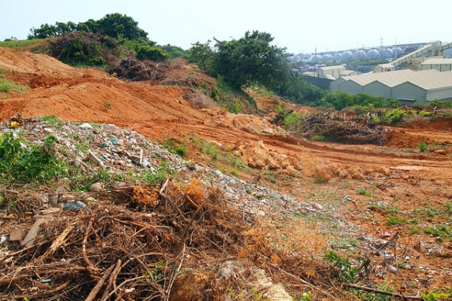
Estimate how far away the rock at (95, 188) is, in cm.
541.8
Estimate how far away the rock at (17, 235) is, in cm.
424.2
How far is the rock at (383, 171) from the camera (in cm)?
1027.3
